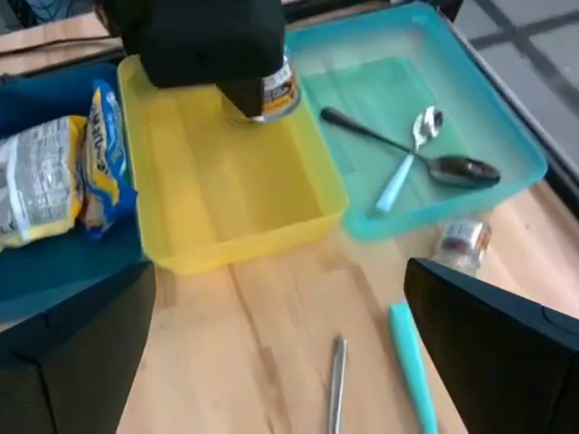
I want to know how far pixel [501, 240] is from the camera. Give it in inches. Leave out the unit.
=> 16.3
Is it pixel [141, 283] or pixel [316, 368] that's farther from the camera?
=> pixel [316, 368]
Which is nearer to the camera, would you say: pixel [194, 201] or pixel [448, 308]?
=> pixel [448, 308]
